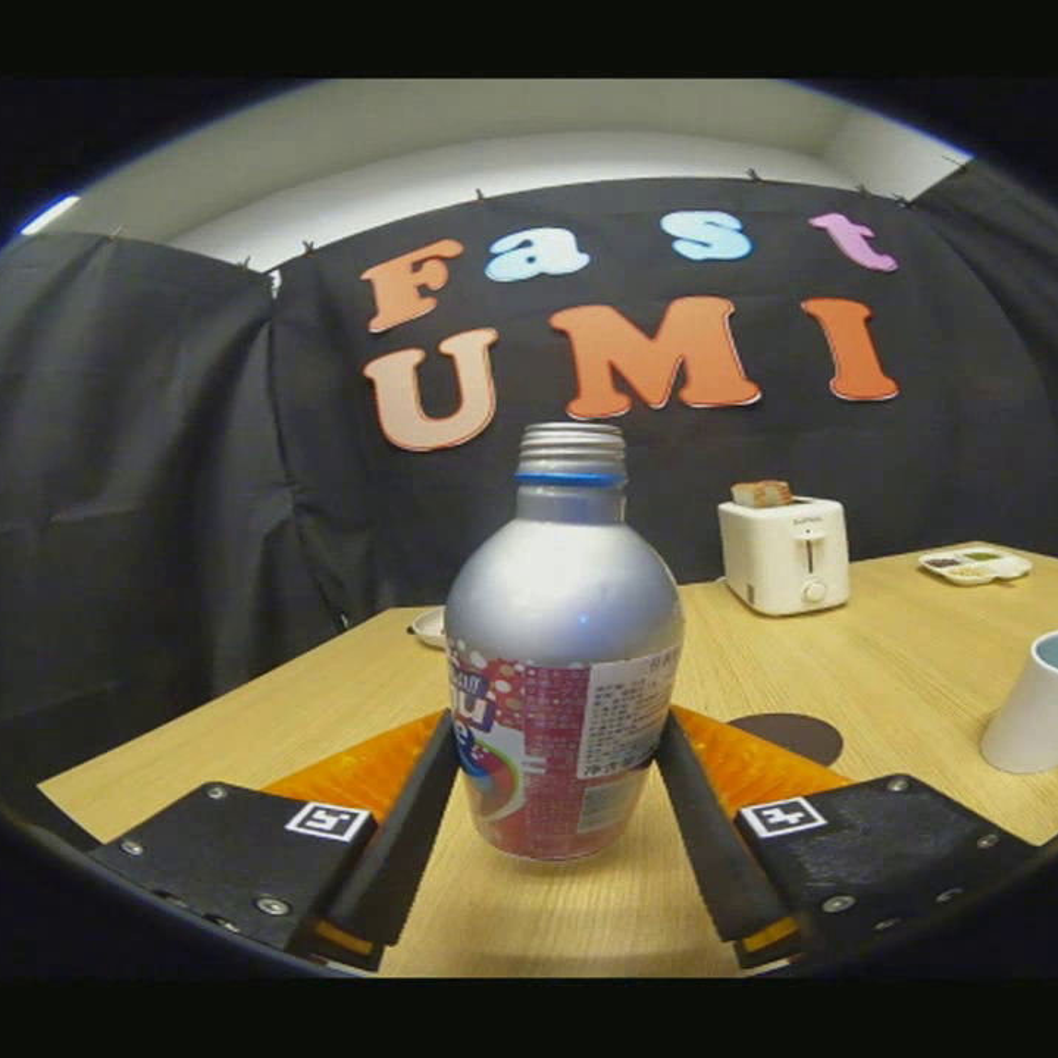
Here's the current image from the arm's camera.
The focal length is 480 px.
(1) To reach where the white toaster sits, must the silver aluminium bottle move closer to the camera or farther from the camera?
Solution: farther
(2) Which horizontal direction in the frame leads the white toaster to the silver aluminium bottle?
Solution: left
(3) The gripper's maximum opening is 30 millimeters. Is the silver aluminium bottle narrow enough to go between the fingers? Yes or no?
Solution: no
